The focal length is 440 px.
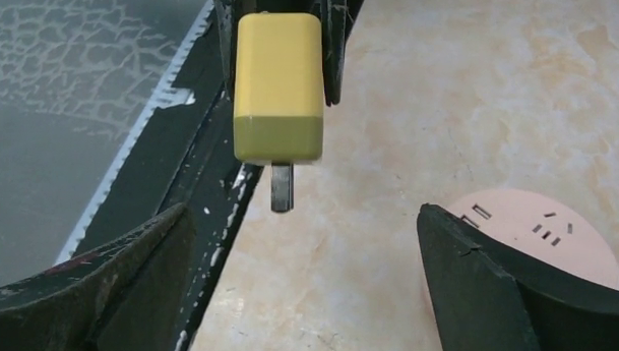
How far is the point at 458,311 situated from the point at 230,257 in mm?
246

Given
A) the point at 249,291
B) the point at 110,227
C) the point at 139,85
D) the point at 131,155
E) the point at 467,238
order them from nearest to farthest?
the point at 467,238
the point at 249,291
the point at 110,227
the point at 131,155
the point at 139,85

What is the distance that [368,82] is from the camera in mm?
385

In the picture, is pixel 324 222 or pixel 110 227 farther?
pixel 110 227

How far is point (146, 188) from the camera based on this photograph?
0.368 metres

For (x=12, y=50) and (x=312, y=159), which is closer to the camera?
(x=312, y=159)

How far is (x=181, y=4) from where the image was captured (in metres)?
0.474

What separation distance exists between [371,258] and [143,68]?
0.293m

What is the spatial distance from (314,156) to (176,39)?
0.373m

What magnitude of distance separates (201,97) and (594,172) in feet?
1.070

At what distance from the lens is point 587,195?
0.302m

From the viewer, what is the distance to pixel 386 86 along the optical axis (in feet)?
1.242

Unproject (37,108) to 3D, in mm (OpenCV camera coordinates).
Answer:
(-270, -67, 436)

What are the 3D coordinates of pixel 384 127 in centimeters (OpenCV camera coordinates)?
(6.2, -4.0, 36.0)

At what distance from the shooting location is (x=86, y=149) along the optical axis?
399 mm

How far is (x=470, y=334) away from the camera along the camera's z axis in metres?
0.101

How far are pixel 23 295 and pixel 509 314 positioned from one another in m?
0.086

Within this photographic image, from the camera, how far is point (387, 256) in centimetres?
31.0

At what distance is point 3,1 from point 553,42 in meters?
0.620

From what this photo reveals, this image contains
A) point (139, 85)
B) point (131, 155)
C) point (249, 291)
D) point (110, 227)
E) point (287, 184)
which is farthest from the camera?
point (139, 85)

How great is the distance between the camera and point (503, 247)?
104mm

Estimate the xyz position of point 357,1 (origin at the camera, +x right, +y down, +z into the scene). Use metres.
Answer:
(0.019, -0.070, 0.174)

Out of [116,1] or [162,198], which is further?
[116,1]
